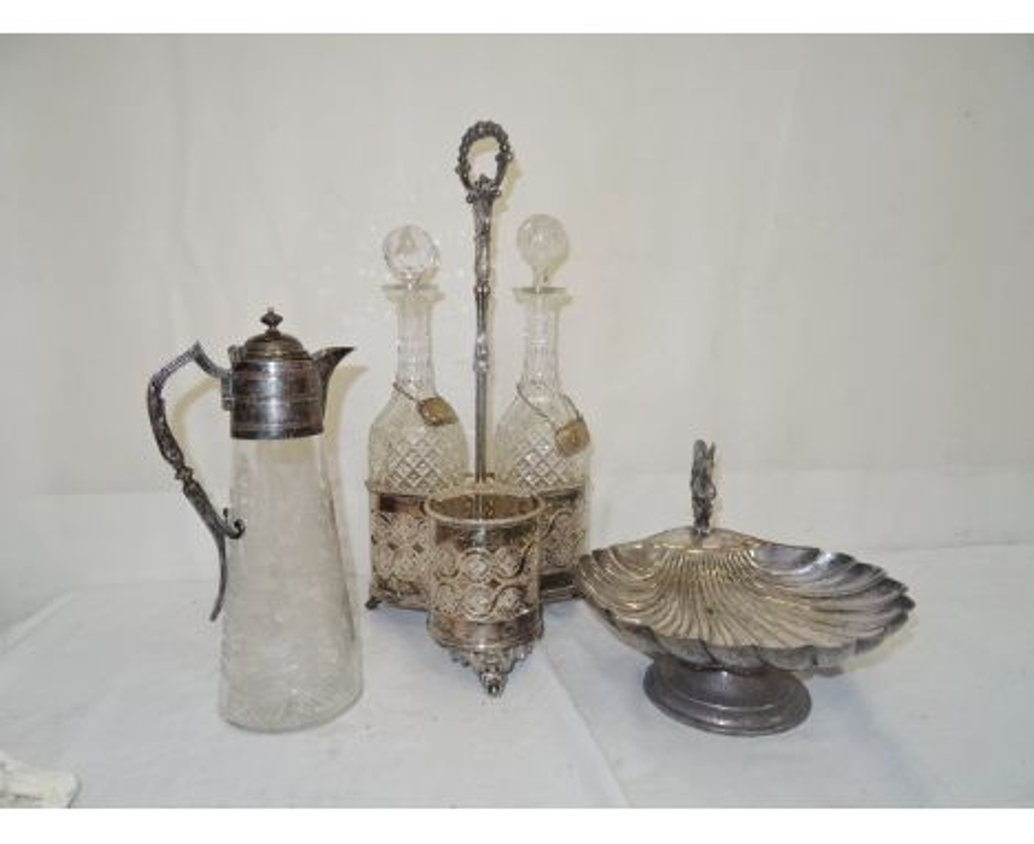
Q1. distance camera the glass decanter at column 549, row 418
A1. about 30 inches

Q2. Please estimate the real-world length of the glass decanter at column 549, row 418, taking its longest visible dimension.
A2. about 12 inches

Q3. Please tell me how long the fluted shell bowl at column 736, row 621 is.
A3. about 8 inches

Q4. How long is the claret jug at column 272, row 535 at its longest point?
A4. about 10 inches

